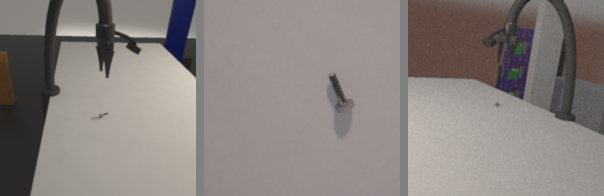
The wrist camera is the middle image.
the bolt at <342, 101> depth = 27 centimeters
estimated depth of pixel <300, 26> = 26 centimeters
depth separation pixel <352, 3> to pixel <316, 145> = 5 centimeters
